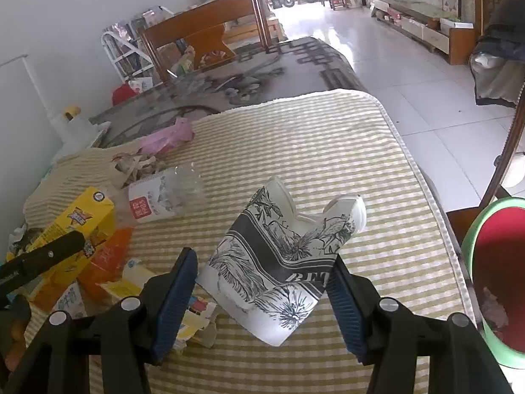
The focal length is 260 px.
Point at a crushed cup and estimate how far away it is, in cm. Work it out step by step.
Location: (284, 260)
Opposite edges: (236, 218), (327, 280)
Apparent span = sqrt((327 - 236)^2 + (280 - 218)^2) = 110 px
Actual span ≈ 4.8 cm
Depth = focal length * actual span / apparent span = 260 * 4.8 / 110 = 11.3 cm
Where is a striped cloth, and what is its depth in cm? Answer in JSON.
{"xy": [301, 140], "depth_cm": 35.7}
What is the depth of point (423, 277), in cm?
18.5
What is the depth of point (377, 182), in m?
0.27
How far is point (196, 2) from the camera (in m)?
2.70
